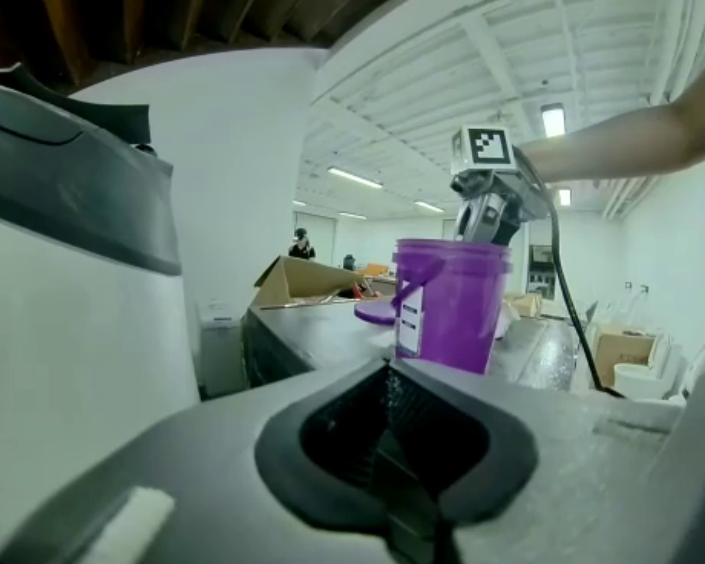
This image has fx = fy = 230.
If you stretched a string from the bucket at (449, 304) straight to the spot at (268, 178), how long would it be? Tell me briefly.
roughly 1.45 m
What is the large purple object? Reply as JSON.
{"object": "bucket"}
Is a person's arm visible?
Yes, a bare arm reaches in from the right.
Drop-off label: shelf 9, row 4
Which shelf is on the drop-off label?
Shelf 9
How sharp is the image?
Somewhat soft and grainy
